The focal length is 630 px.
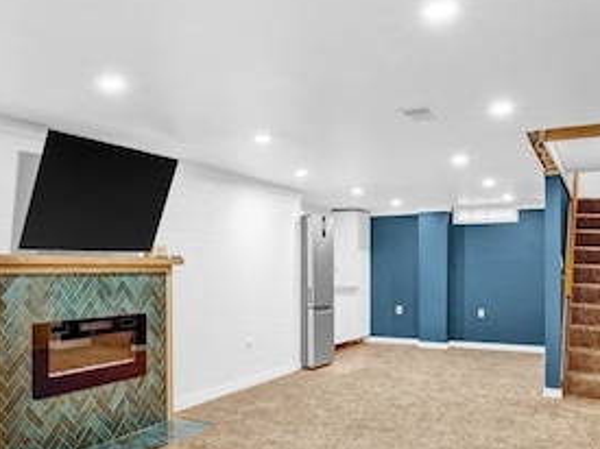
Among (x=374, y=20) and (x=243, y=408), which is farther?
(x=243, y=408)

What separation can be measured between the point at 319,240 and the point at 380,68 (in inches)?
195

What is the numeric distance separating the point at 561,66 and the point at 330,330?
18.0 ft

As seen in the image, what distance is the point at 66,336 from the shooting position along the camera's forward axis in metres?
4.14

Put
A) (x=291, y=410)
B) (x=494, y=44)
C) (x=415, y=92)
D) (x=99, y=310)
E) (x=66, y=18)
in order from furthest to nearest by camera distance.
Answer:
(x=291, y=410) > (x=99, y=310) > (x=415, y=92) > (x=494, y=44) > (x=66, y=18)

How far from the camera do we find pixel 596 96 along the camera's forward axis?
401 centimetres

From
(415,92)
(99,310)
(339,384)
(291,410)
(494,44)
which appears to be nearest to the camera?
(494,44)

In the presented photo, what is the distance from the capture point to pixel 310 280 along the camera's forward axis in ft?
26.1

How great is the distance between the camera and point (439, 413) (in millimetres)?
5744

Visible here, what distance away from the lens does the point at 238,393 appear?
6331mm

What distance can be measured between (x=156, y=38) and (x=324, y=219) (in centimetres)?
560

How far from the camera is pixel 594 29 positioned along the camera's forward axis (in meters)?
2.92

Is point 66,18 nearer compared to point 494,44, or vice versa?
point 66,18

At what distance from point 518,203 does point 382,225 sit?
6.88 ft

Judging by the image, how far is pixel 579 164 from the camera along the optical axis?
6366 mm

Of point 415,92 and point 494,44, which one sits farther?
point 415,92

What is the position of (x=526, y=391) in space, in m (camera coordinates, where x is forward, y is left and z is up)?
(6.87, -2.29, -1.75)

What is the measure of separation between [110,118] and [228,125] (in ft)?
2.59

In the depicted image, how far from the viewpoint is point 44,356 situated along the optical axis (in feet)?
12.9

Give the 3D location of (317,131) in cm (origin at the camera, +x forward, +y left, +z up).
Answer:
(464, -9, 65)

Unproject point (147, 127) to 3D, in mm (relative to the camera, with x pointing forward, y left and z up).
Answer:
(4266, 1057, 657)

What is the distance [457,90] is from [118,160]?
2.29m

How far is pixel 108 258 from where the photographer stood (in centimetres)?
453
